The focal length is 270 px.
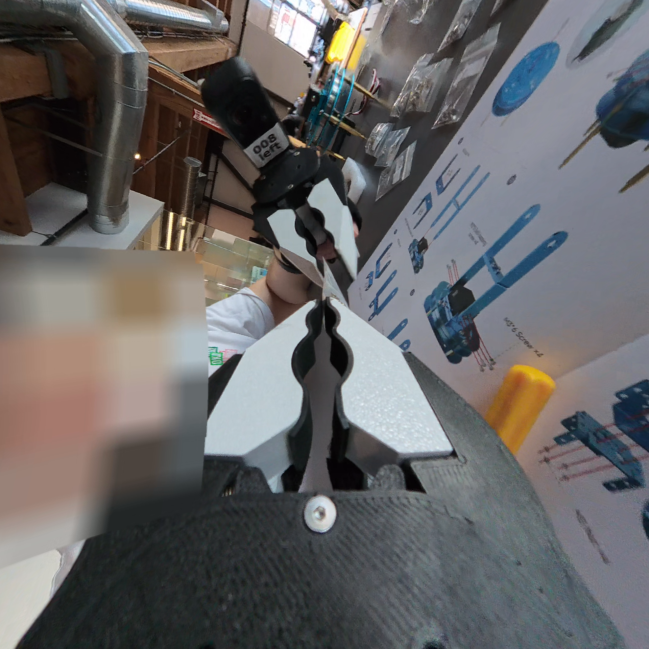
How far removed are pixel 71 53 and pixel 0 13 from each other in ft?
2.421

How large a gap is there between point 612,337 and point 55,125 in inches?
175.10

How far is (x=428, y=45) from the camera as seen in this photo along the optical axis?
31.4cm

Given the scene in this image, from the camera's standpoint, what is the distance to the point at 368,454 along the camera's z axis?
0.068 meters

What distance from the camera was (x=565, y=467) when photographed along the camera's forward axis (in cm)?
10.5

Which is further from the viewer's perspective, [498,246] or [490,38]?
[490,38]

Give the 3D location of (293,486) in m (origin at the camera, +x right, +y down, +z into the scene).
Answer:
(-0.034, 0.177, 0.298)

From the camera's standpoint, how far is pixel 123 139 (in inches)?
97.97

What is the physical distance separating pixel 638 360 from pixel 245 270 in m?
4.069

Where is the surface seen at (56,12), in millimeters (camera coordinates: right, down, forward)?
(-1729, -2013, 1757)

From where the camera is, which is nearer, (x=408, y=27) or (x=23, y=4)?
(x=408, y=27)

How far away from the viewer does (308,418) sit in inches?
3.04

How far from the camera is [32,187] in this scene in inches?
116.02

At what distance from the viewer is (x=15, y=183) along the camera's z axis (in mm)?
2336

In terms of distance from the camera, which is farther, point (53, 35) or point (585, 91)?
point (53, 35)

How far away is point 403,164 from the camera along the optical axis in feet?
0.955

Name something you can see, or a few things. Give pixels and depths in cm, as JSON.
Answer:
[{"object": "dark grey bench", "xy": [393, 45], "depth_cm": 42.6}, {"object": "silver duct", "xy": [116, 88], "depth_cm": 222.1}, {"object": "bag", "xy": [333, 286], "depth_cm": 18.0}]

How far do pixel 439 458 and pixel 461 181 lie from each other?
0.658 feet
